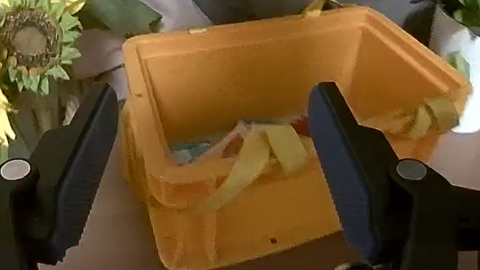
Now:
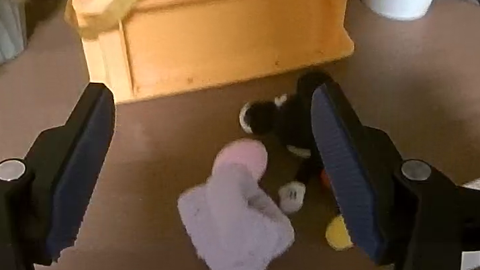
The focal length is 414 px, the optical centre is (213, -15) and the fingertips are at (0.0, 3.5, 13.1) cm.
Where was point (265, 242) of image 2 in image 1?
out of view
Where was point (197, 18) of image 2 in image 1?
[291, 186]
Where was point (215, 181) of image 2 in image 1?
out of view
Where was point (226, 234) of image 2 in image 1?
out of view
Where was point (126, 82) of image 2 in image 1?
[209, 251]
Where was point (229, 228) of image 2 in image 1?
out of view
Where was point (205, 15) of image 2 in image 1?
[299, 182]
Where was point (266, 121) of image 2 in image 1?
out of view
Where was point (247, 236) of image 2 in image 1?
out of view
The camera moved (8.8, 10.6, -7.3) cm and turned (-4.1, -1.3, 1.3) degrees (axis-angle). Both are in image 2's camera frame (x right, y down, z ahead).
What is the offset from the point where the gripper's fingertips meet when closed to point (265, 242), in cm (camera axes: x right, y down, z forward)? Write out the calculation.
Same point in image 1: out of view, so can't triangulate
Depth by eye ≈ 21.0 cm
Right of the camera ≈ 3.1 cm
Down from the camera ≈ 15.3 cm
Offset = (right, down, depth) - fingertips = (3.1, 15.3, 21.0) - (0.0, 3.5, 13.1) = (3.1, 11.8, 7.9) cm
Would closing now pinch that exact spot? no
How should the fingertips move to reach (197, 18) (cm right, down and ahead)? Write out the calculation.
Same point in image 1: (291, 186)
Lens distortion: too large to triangulate
Depth by eye ≈ 37.3 cm
Right of the camera = (x - centre x) * depth / focal length = (197 - 213) * 37.3 / 414 = -1.4 cm
Down from the camera = (y - centre y) * depth / focal length = (18 - (-15)) * 37.3 / 414 = 3.0 cm
Offset = (right, down, depth) - fingertips = (-1.4, 3.0, 37.3) - (0.0, 3.5, 13.1) = (-1.4, -0.5, 24.2) cm
Would closing now pinch that exact spot? no
